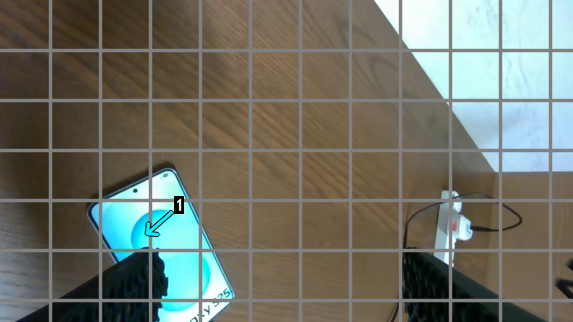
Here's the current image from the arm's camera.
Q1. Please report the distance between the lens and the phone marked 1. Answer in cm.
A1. Maybe 23.0 centimetres.

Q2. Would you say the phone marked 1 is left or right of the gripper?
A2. Easy: left.

